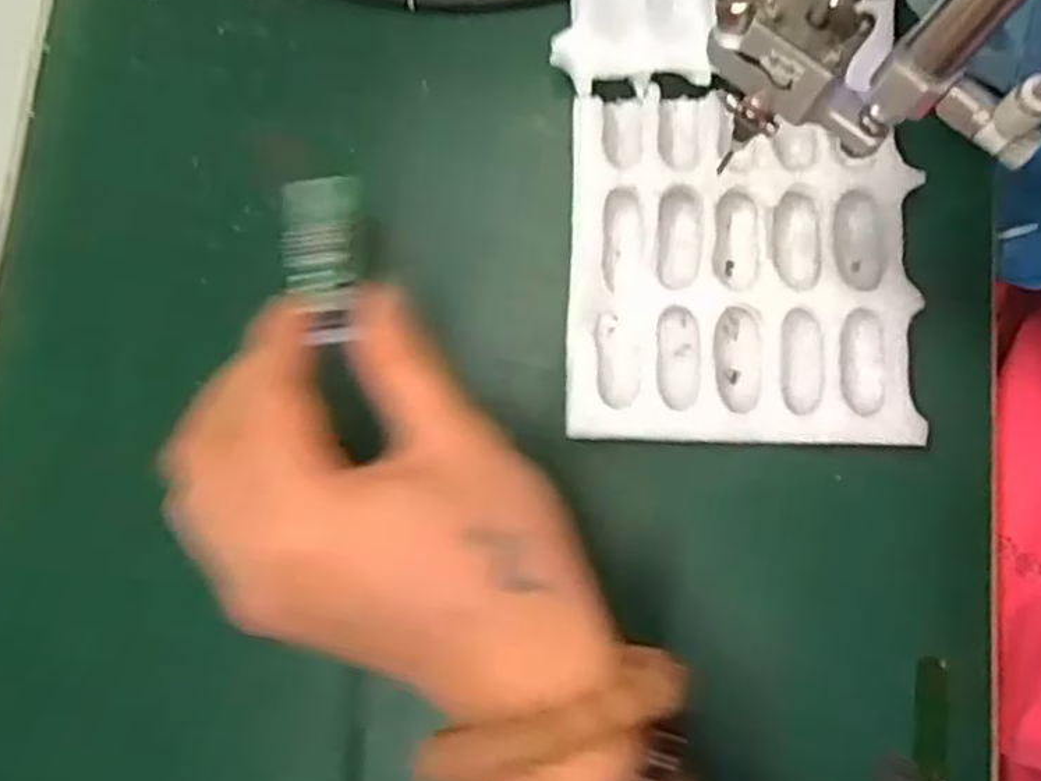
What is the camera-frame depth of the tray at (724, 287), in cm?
33.2
